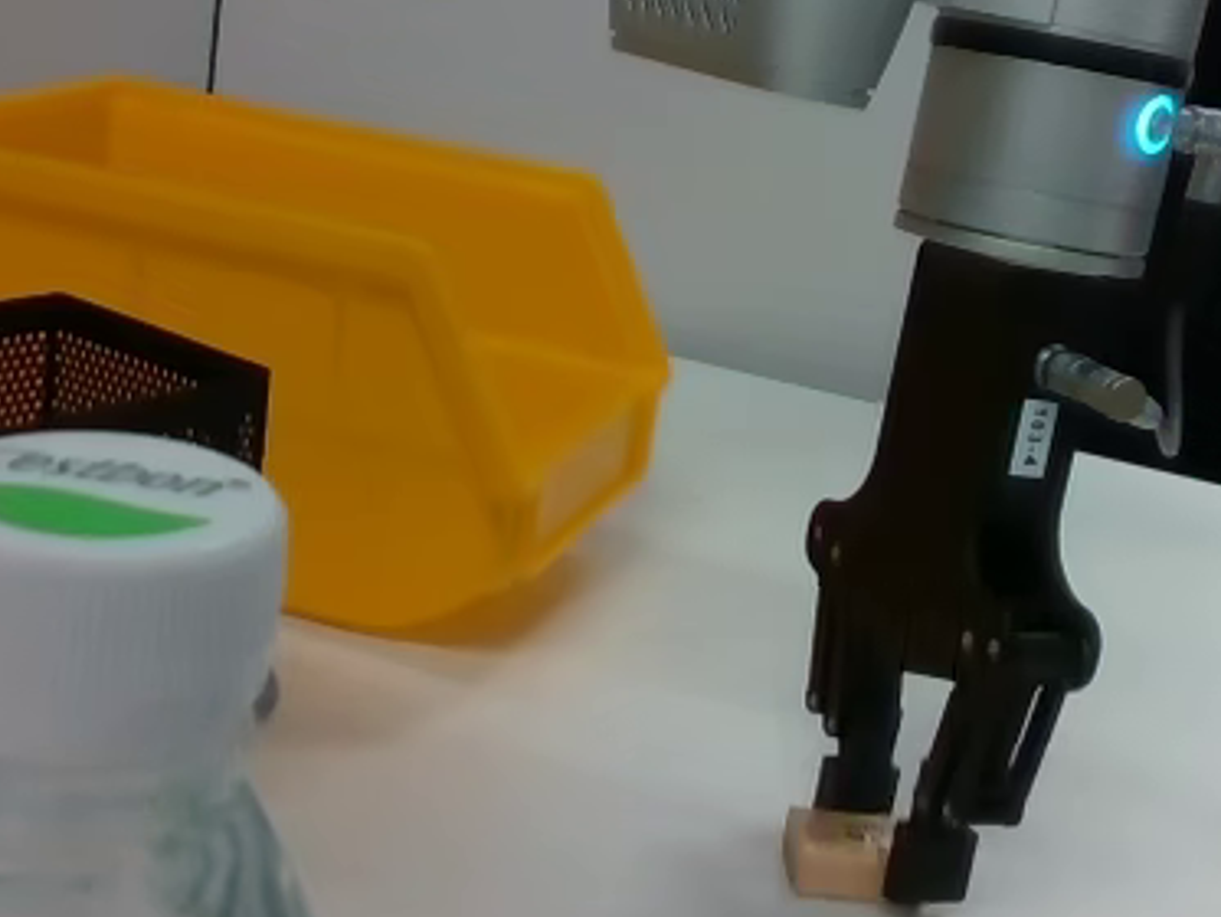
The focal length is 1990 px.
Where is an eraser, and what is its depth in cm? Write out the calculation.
Position in the image: (833, 853)
Opposite edges: (785, 851), (886, 861)
Size in the image = sqrt((886 - 785)^2 + (861 - 851)^2) = 101 px
Physical size: about 2.4 cm
Depth = focal length * physical size / size in the image = 1990 * 2.4 / 101 = 47.3 cm
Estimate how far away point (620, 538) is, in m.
0.67
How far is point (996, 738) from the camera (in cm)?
42.8
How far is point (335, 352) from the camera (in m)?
0.53
